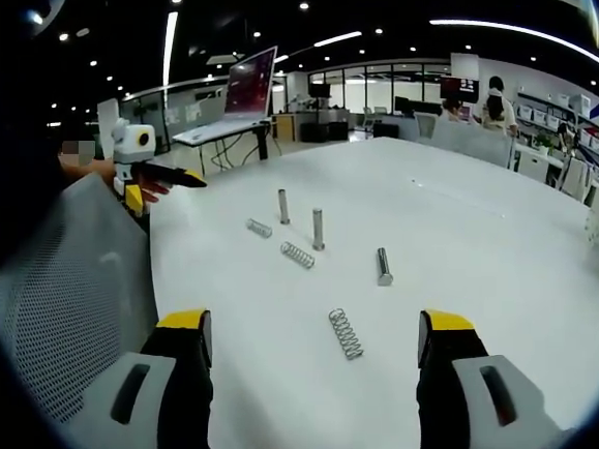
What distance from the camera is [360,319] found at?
0.20 metres

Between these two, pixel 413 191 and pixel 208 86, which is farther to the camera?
pixel 208 86

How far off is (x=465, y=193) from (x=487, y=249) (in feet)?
0.80

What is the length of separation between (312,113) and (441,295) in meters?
5.29

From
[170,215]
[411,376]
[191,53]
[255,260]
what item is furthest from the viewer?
[191,53]

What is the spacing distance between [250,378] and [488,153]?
4.167 ft

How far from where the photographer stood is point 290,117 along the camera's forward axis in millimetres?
4772

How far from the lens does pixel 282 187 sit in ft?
1.68

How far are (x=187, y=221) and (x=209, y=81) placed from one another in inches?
219.35

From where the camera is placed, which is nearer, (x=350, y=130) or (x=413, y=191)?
(x=413, y=191)

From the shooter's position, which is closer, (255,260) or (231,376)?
(231,376)

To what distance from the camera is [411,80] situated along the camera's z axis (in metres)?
3.89

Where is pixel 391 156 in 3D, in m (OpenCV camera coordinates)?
(0.341, -0.252, 0.741)

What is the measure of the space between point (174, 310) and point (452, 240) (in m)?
0.40

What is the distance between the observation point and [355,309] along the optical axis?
0.677 ft

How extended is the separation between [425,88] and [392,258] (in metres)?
5.44

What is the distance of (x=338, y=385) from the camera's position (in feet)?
0.46

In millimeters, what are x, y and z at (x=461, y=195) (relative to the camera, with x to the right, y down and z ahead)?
(391, -69, 423)

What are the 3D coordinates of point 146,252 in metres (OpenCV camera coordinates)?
(-0.291, 0.055, 0.342)

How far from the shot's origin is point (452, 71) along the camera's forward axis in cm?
276.9

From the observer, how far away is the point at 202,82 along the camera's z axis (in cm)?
419.1

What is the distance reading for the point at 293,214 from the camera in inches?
15.43

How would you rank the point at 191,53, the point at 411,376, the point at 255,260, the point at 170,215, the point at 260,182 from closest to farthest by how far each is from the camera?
the point at 411,376
the point at 255,260
the point at 170,215
the point at 260,182
the point at 191,53
